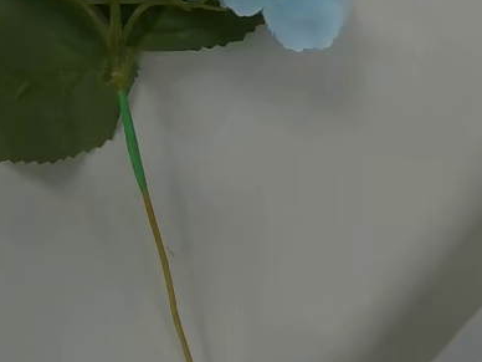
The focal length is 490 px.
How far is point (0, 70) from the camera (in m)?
0.224
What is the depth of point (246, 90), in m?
0.221
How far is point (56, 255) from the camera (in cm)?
26.7
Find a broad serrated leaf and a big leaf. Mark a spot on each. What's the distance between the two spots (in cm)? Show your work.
Broad serrated leaf: at (22, 72), depth ~ 22.4 cm
Big leaf: at (169, 27), depth ~ 21.1 cm
Offset across the image ~ 7.2 cm
Depth offset = 22.4 - 21.1 = 1.3 cm
Distance = sqrt(offset across the image**2 + depth offset**2) = sqrt(7.2**2 + 1.3**2) = 7.3 cm
